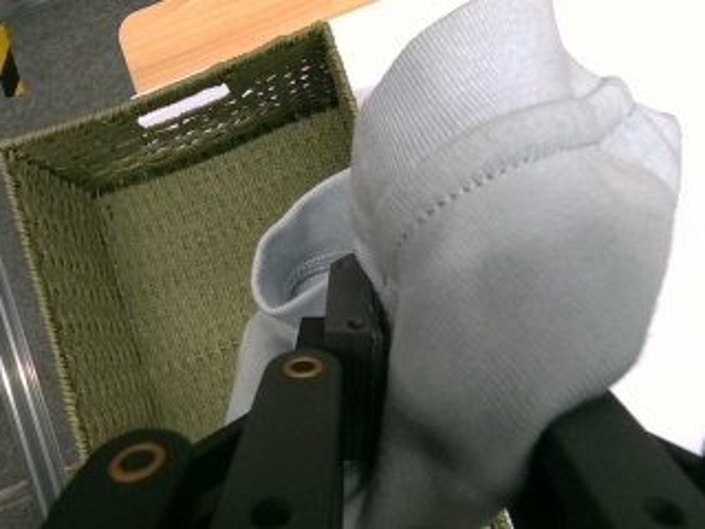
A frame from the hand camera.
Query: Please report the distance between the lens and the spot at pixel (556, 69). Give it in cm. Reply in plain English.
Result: From where the picture was taken, the spot at pixel (556, 69) is about 7.5 cm away.
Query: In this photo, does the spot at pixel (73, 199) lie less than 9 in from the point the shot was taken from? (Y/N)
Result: N
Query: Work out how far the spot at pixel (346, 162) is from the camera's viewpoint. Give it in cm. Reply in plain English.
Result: The range from the camera to the spot at pixel (346, 162) is 43.8 cm.
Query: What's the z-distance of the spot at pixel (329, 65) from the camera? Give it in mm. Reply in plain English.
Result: The depth of the spot at pixel (329, 65) is 370 mm.
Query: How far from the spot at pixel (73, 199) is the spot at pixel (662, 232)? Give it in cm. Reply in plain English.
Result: In the real scene, the spot at pixel (662, 232) and the spot at pixel (73, 199) are separated by 45.3 cm, point to point.
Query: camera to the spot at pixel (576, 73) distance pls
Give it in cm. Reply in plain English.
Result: Measured from the camera, the spot at pixel (576, 73) is 7.9 cm away.
